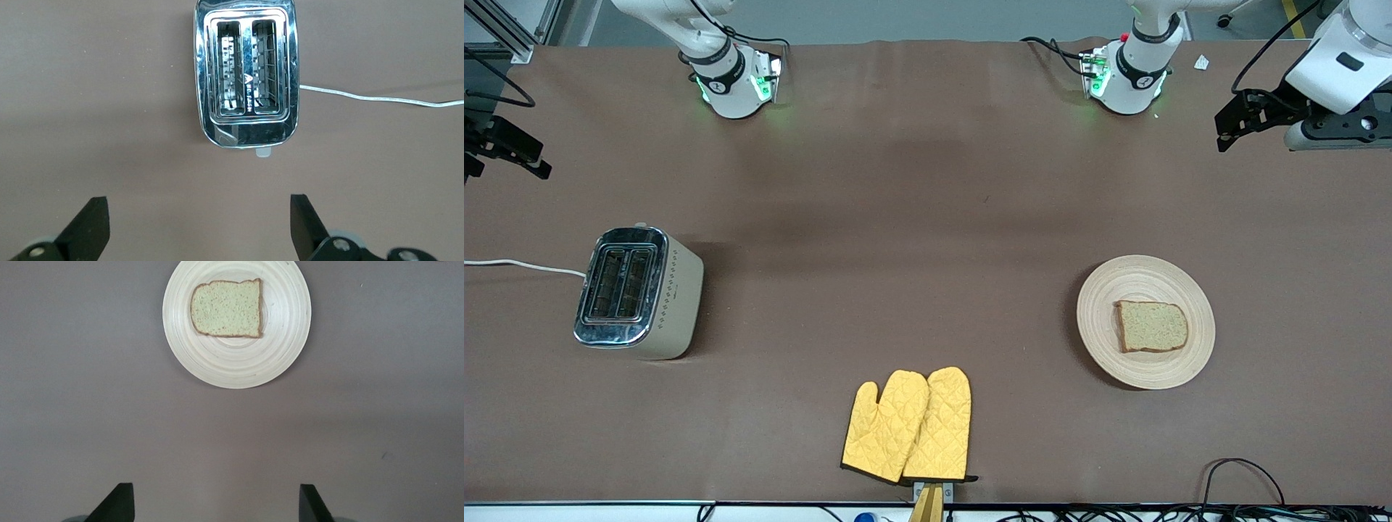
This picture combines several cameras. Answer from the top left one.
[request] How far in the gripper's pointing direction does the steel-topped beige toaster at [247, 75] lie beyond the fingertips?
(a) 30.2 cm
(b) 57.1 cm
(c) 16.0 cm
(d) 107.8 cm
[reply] (a) 30.2 cm
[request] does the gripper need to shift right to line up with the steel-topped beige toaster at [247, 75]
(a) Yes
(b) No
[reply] (a) Yes
